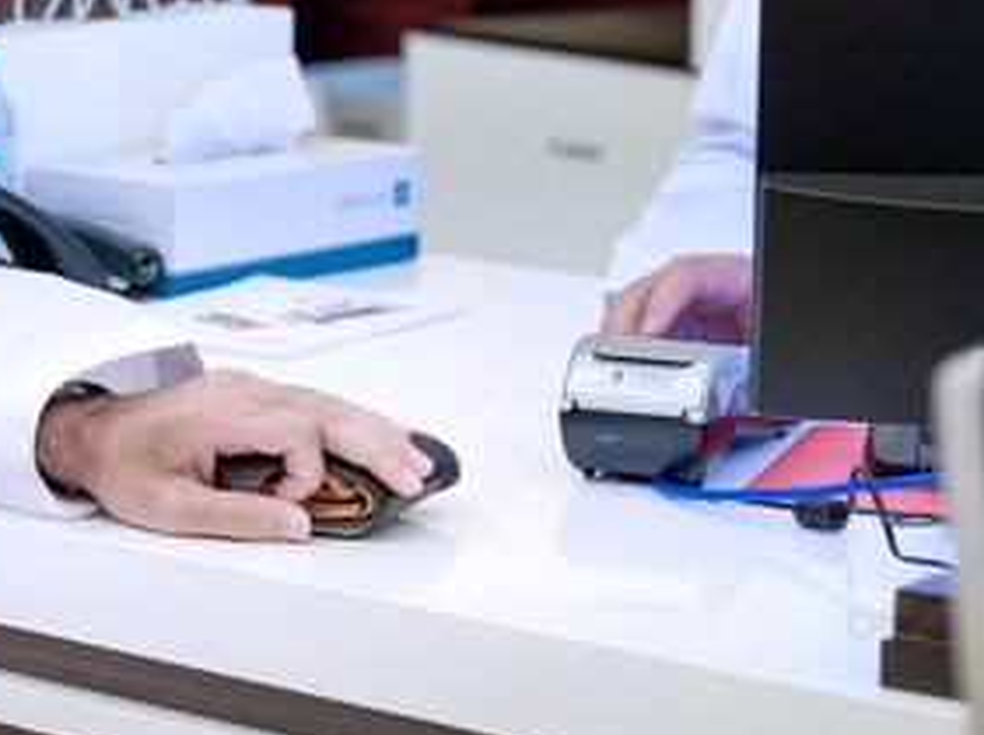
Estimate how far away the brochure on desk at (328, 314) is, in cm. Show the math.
Edges: (167, 310), (455, 310)
Real size: about 22.1 cm
Size in pixels = 455 - 167 = 288 px
Focal length: about 3370 px
Depth = focal length * real size / size in pixels = 3370 * 22.1 / 288 = 258.6 cm
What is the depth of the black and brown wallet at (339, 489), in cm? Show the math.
Edges: (220, 489), (458, 457)
Real size: about 14.2 cm
Size in pixels = sqrt((458 - 220)^2 + (489 - 457)^2) = 240 px
Depth = focal length * real size / size in pixels = 3370 * 14.2 / 240 = 199.4 cm
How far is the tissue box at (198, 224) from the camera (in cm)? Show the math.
Edges: (34, 200), (418, 166)
Real size: about 31.8 cm
Size in pixels = sqrt((418 - 34)^2 + (200 - 166)^2) = 386 px
Depth = focal length * real size / size in pixels = 3370 * 31.8 / 386 = 277.6 cm
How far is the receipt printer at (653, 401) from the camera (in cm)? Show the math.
Edges: (557, 410), (746, 409)
Real size: about 11.6 cm
Size in pixels = sqrt((746 - 557)^2 + (410 - 409)^2) = 189 px
Depth = focal length * real size / size in pixels = 3370 * 11.6 / 189 = 206.8 cm
